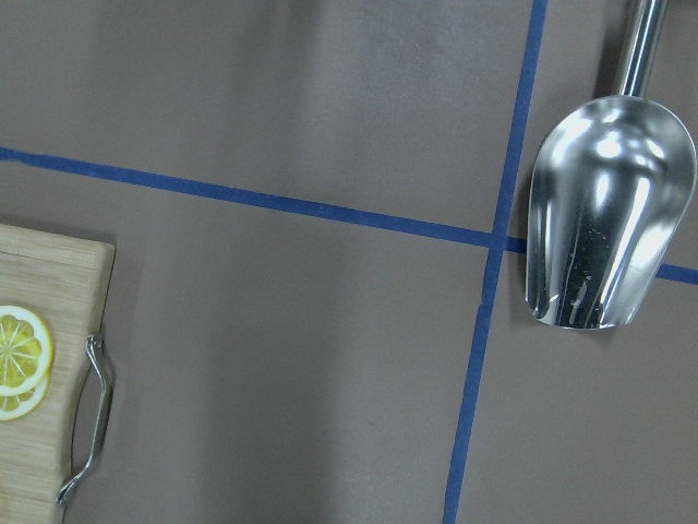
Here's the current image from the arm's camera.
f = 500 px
1. From where this photo was taken, how far away is the spot at (72, 44)?
roughly 361 millimetres
2. What's the depth of the spot at (48, 288) in this frame?
roughly 338 millimetres
3. How far back from the lens is the spot at (329, 321)?
roughly 350 millimetres
4. Please report the distance between the lens and the spot at (448, 182).
roughly 350 millimetres
5. Need depth of the spot at (242, 318) from the camera.
roughly 352 millimetres
6. Depth estimate for the spot at (437, 16), please.
roughly 354 millimetres
